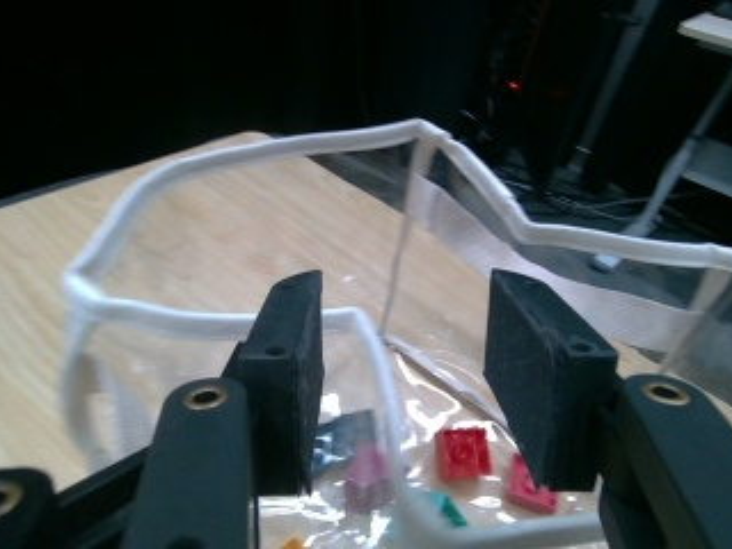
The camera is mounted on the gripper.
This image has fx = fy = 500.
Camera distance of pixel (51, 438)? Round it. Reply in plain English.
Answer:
The z-distance from the camera to pixel (51, 438) is 33 cm.
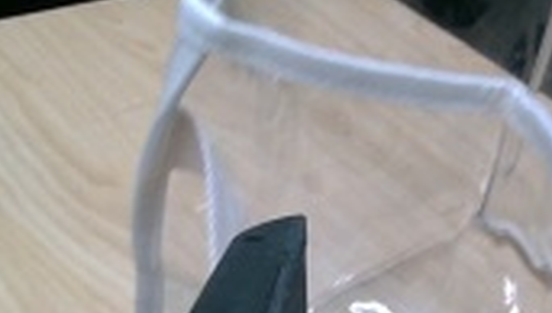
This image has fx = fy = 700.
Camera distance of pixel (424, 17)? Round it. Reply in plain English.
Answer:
The z-distance from the camera to pixel (424, 17) is 31 cm.
